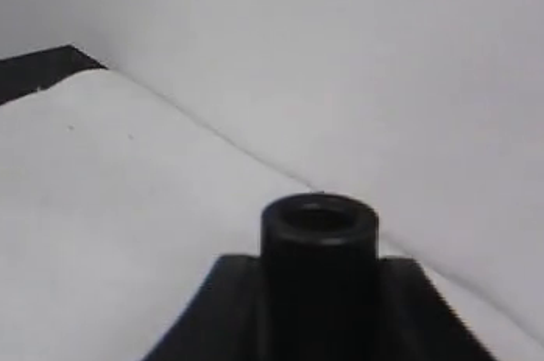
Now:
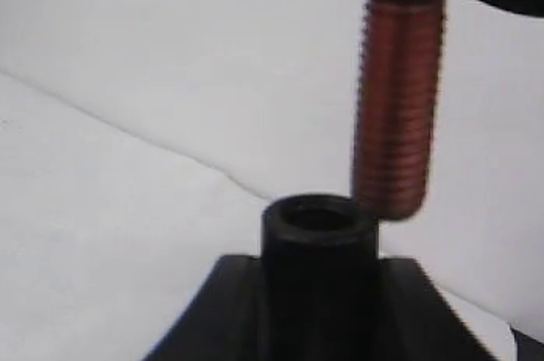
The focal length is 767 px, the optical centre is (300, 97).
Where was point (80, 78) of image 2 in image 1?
[205, 97]
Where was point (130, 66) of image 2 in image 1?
[254, 90]
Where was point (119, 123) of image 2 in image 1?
[239, 146]
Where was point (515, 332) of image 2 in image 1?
out of view
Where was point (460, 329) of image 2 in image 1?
on the gripper
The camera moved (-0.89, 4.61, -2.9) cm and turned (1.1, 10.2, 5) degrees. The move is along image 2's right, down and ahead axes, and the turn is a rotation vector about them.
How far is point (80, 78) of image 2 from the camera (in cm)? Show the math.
Match in image 1: (205, 97)
Lens distortion: small
Without the rotation = (205, 97) rotated by (-1.1, -10.2, -5) degrees = (63, 127)
Shift in y = 127 - 78 = 49 px
Pixels from centre = 127 - 97 = 30 px
Depth = (focal length * move down - pixels from centre * move ahead) / shift = (767 * 4.61 - 30 * (-2.9)) / 49 = (3535.87 - (-87)) / 49 = 3622.87 / 49 = 73.9 cm
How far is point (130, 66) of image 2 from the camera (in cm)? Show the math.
Match in image 1: (254, 90)
Lens distortion: small
Without the rotation = (254, 90) rotated by (-1.1, -10.2, -5) degrees = (114, 115)
Shift in y = 115 - 66 = 49 px
Pixels from centre = 115 - 97 = 18 px
Depth = (focal length * move down - pixels from centre * move ahead) / shift = (767 * 4.61 - 18 * (-2.9)) / 49 = (3535.87 - (-52.2)) / 49 = 3588.07 / 49 = 73.2 cm
